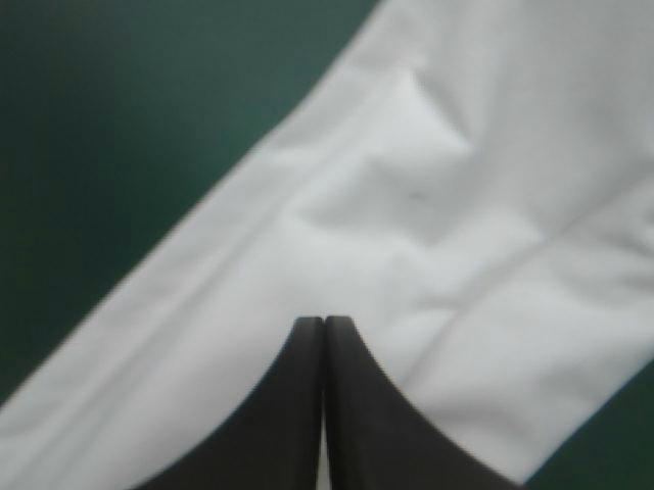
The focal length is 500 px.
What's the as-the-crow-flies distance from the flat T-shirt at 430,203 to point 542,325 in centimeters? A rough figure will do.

~6 centimetres

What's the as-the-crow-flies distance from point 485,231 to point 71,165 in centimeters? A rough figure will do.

~14 centimetres

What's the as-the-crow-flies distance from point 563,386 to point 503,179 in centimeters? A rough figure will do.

~7 centimetres

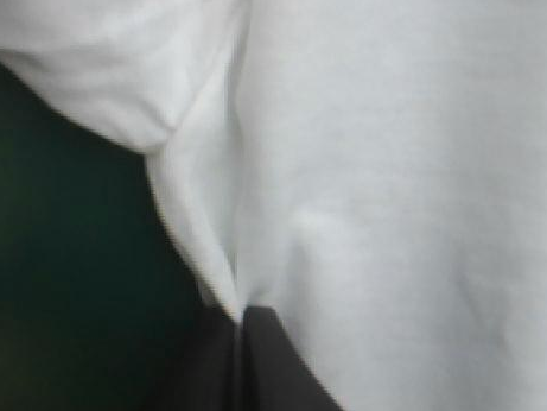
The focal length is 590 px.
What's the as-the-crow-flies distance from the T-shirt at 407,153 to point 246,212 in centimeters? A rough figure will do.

~3 centimetres

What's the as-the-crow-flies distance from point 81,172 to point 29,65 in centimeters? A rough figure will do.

~2 centimetres

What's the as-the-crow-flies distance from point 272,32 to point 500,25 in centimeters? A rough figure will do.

~4 centimetres

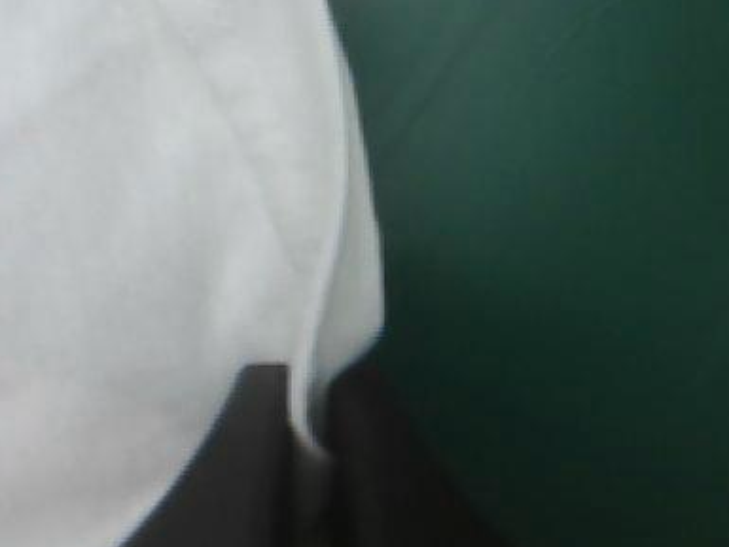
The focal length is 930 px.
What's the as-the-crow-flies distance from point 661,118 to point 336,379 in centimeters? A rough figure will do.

~5 centimetres

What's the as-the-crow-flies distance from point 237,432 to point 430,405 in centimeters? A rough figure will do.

~3 centimetres

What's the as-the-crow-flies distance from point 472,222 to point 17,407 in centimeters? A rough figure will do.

~7 centimetres

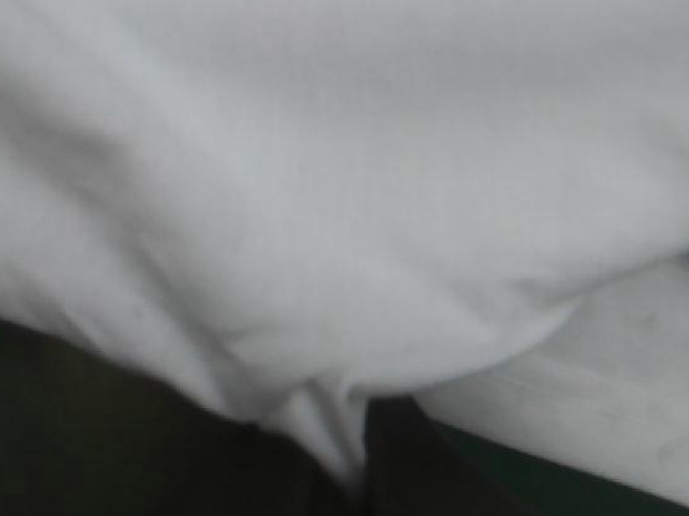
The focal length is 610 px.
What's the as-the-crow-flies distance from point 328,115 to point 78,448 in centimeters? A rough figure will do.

~8 centimetres

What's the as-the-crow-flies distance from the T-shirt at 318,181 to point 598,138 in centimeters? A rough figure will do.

~5 centimetres

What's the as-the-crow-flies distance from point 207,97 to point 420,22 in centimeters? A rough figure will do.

~4 centimetres

